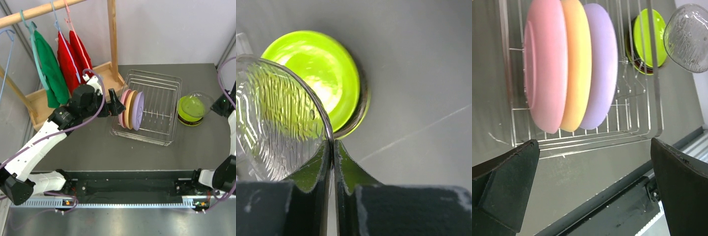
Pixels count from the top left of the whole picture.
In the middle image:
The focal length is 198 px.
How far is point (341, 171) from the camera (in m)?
0.087
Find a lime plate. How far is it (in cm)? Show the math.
Pixel: (322, 70)
Edges: (286, 34), (356, 107)
Size in pixels = √((356 − 286)² + (107 − 34)²) = 101 px
Actual size ≈ 13.6 cm
Depth = focal length × actual size / size in pixels = 198 × 13.6 / 101 = 26.7 cm
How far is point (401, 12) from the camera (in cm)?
26.4
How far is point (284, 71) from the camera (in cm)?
16.1
